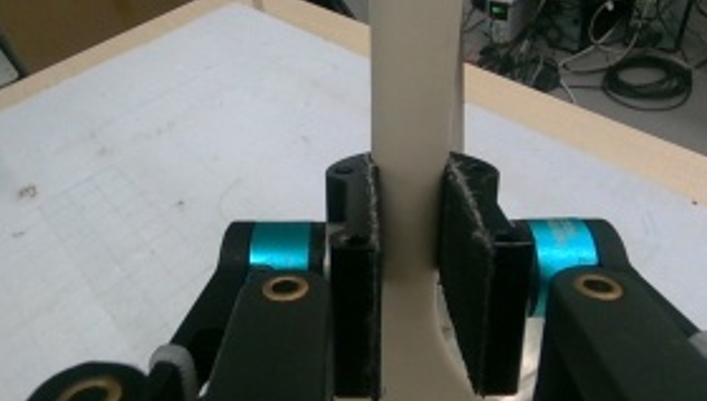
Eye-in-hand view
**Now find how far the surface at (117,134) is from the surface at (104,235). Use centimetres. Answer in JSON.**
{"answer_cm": 14.0}

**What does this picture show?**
It shows a black gripper with blue bands holding a tall beige object over a white table with a wooden border.

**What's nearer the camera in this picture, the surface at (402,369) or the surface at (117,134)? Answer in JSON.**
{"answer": "surface at (402,369)"}

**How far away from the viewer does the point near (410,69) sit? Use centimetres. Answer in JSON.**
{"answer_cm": 9.3}

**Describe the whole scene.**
A black two-fingered gripper with bright blue bands is closed around an upright beige object that widens toward the bottom. Behind it is a white work surface with some marks on it and a light wooden edge. Cables and equipment lie in the background at the upper right.

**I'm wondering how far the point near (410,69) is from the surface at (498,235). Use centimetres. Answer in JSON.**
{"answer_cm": 3.3}

